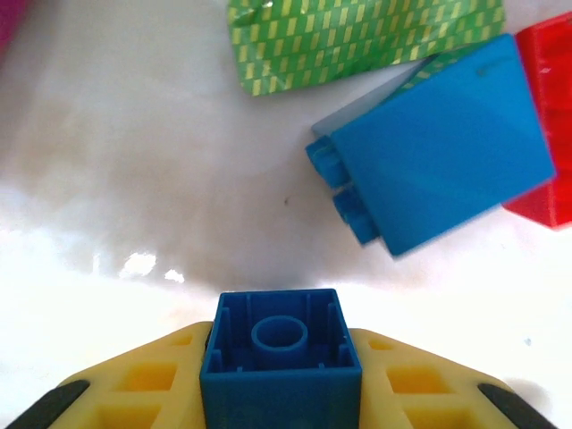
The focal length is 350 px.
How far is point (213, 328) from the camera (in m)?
0.081
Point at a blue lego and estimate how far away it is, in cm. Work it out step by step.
Position in the image: (253, 374)
Opposite edges: (204, 359), (357, 359)
Apparent span = 357 - 204 = 153 px
Actual span ~ 3.1 cm
Distance = focal length * actual span / apparent span = 350 * 3.1 / 153 = 7.1 cm
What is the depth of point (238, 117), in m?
0.097
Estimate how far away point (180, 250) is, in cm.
10.8
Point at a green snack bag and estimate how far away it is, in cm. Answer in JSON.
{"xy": [290, 44], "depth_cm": 8.2}
